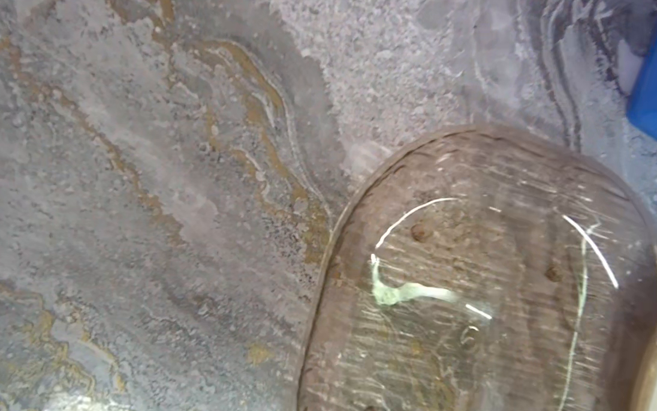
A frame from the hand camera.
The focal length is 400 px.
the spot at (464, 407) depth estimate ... 6 inches
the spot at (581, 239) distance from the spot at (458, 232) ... 2 inches
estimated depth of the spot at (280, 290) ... 5 inches
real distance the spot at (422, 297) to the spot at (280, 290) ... 2 inches
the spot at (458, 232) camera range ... 6 inches
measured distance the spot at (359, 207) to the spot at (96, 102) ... 4 inches
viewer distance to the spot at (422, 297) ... 6 inches
